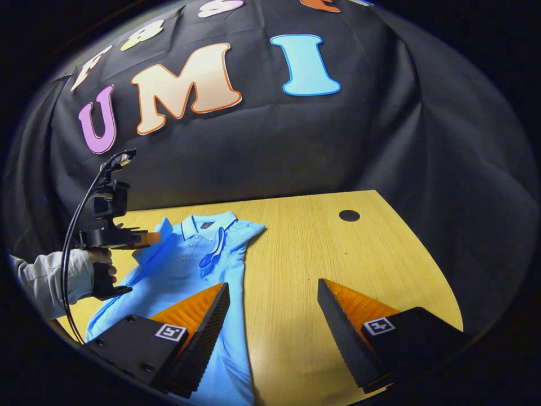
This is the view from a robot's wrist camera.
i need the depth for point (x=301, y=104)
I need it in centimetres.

43.4

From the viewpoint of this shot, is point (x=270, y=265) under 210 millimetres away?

No.

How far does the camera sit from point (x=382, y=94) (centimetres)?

40.7

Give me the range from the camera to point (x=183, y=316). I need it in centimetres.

8.0

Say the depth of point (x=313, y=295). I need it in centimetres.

25.2

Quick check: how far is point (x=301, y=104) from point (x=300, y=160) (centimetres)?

19.5

